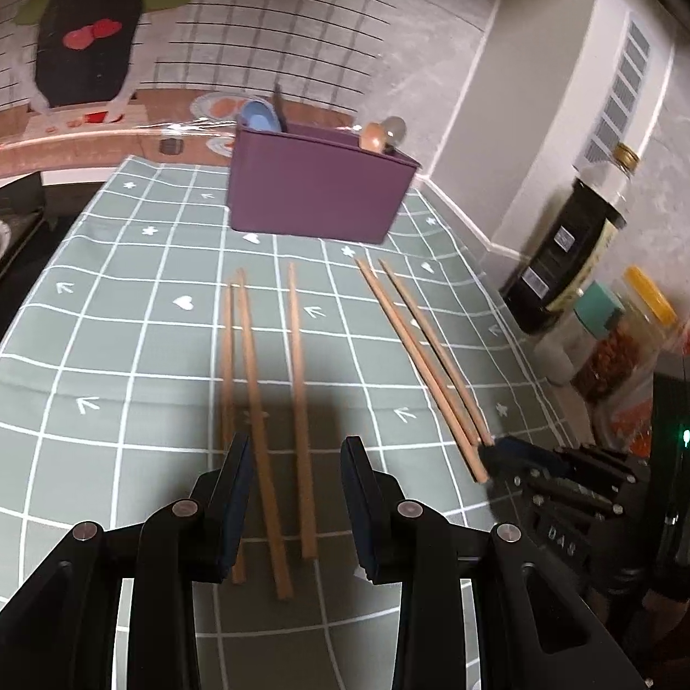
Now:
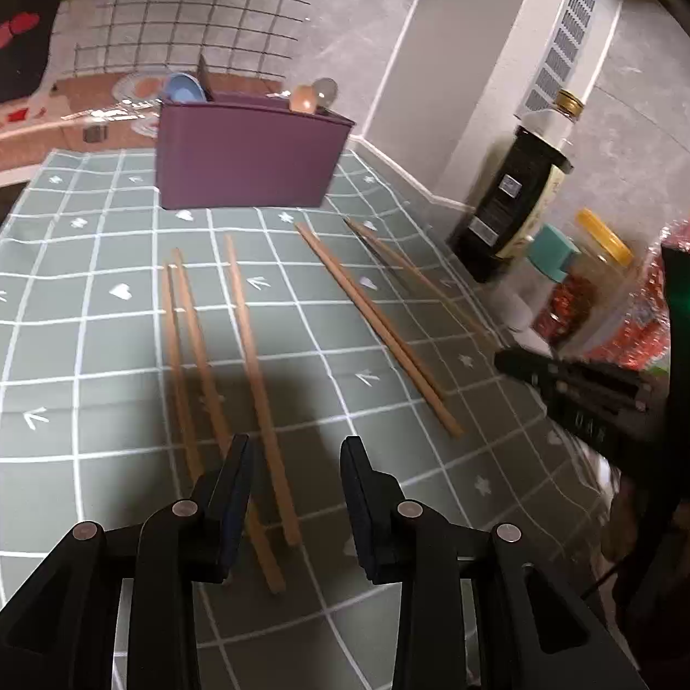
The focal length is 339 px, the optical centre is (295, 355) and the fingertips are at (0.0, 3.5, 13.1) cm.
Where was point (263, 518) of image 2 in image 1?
[284, 530]
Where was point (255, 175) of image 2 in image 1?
[322, 208]
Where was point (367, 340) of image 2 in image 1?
[410, 379]
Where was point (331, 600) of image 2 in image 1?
[342, 614]
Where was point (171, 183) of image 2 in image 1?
[241, 205]
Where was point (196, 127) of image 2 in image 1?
[269, 155]
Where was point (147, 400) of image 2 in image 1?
[195, 406]
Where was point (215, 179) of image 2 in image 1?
[284, 207]
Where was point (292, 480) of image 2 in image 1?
[317, 499]
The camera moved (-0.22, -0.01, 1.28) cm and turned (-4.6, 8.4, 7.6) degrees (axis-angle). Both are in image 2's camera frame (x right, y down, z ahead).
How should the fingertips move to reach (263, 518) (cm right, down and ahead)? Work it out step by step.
Same point in image 1: (284, 530)
Lens distortion: too large to triangulate
Depth by eye ~ 14.4 cm
Right of the camera ~ -1.5 cm
Down from the camera ~ 7.6 cm
Offset = (right, down, depth) - fingertips = (-1.5, 7.6, 14.4) - (0.0, 3.5, 13.1) = (-1.5, 4.1, 1.3) cm
Between the fingers? no
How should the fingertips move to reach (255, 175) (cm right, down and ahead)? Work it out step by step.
Same point in image 1: (322, 208)
Lens distortion: too large to triangulate
Depth by eye ~ 28.4 cm
Right of the camera ~ -3.7 cm
Down from the camera ~ -16.9 cm
Offset = (right, down, depth) - fingertips = (-3.7, -16.9, 28.4) - (0.0, 3.5, 13.1) = (-3.7, -20.4, 15.3) cm
Between the fingers? no
